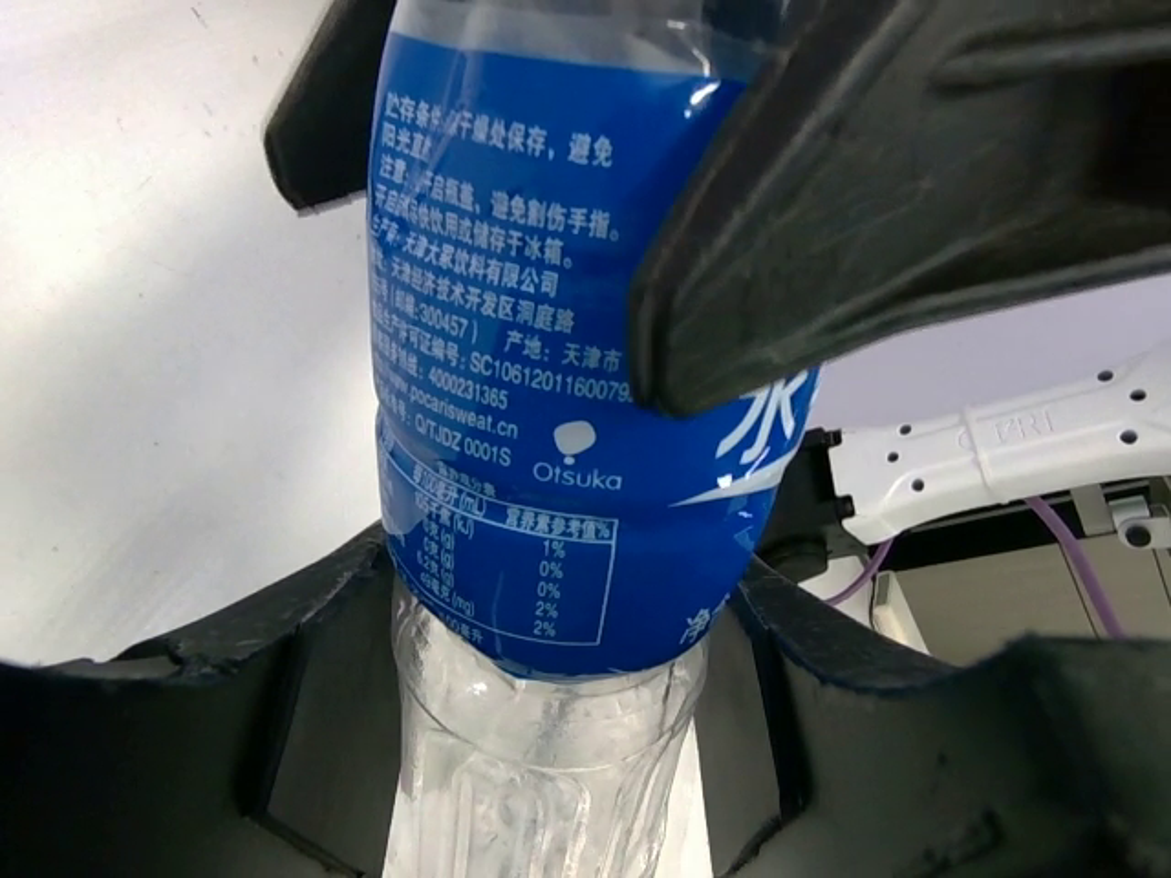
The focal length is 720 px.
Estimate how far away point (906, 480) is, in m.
0.420
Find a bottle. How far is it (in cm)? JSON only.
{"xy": [571, 529], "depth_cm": 8.4}
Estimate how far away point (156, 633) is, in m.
0.254
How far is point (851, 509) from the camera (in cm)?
43.1
